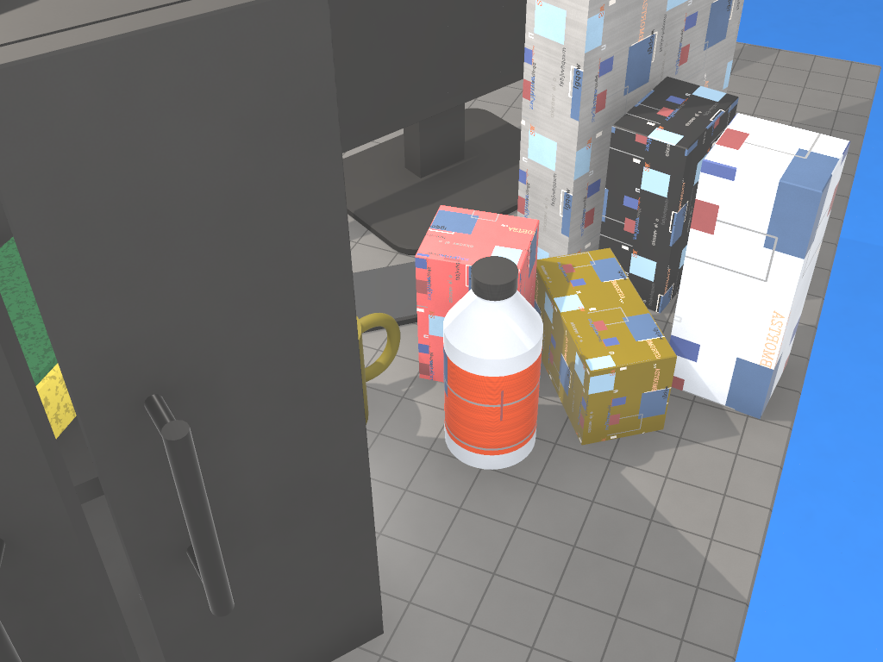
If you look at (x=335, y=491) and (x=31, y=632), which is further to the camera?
(x=335, y=491)

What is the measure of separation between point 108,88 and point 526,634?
0.426 metres

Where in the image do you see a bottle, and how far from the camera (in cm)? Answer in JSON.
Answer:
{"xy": [491, 369], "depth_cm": 66.6}

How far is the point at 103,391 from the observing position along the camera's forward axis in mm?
409

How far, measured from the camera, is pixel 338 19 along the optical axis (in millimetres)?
825

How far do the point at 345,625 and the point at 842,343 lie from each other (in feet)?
5.056

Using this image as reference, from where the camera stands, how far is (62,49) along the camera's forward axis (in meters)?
0.324

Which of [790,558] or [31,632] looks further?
[790,558]

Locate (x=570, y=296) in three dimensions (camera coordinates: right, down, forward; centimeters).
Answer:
(9.5, -2.6, 75.7)

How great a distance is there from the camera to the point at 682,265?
0.855 m

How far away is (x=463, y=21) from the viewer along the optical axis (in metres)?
0.912

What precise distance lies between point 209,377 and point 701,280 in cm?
40.0

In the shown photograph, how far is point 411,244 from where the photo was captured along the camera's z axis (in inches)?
36.05

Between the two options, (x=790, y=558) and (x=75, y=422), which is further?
(x=790, y=558)

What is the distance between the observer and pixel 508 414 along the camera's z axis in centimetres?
69.5

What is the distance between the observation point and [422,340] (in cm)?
77.4

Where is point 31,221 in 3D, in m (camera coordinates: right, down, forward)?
(-0.140, -0.037, 0.351)

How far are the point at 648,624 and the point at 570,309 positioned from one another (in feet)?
0.748
